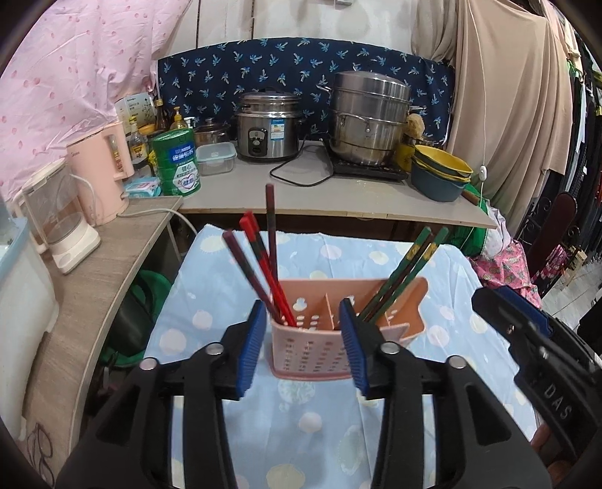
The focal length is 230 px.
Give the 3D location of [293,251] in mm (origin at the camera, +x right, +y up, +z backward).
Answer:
(-17, -14, -480)

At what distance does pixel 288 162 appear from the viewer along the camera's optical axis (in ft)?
2.721

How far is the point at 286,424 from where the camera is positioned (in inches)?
9.00

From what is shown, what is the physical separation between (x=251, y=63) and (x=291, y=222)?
0.768 metres

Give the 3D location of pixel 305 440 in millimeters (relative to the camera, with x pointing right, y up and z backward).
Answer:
(5, -247, -213)

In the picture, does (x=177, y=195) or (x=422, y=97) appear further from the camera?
(x=422, y=97)

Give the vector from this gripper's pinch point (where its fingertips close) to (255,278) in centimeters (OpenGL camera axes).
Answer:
(-3.3, 1.0, -3.1)

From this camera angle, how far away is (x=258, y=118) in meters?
0.695

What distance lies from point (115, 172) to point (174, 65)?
2.381 ft

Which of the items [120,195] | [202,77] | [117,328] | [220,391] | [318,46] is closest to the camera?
[220,391]

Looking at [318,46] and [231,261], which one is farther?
[318,46]

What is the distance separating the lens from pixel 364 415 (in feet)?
0.788

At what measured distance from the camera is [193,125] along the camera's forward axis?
0.919 metres

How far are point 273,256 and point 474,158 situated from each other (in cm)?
118.6

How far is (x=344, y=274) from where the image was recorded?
17.43 inches

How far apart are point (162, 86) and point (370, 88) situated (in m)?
0.959

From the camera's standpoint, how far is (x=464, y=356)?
0.300m

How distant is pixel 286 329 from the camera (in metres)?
0.191

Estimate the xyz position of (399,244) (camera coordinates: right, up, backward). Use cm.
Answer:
(23.9, -0.1, -53.4)

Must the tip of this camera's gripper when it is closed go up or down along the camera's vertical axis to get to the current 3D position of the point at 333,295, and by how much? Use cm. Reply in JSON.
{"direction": "down", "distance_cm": 2.3}

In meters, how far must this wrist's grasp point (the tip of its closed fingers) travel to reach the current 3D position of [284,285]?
0.110

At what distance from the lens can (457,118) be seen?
78.4cm

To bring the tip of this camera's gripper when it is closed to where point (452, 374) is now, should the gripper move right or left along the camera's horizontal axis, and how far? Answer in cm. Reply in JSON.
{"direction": "right", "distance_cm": 5.1}

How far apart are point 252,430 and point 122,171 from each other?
0.625m

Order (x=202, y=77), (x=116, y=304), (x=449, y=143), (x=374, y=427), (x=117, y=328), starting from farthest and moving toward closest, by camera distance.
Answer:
1. (x=449, y=143)
2. (x=202, y=77)
3. (x=117, y=328)
4. (x=116, y=304)
5. (x=374, y=427)

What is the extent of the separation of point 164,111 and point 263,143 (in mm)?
591

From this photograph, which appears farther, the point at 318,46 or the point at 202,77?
the point at 202,77
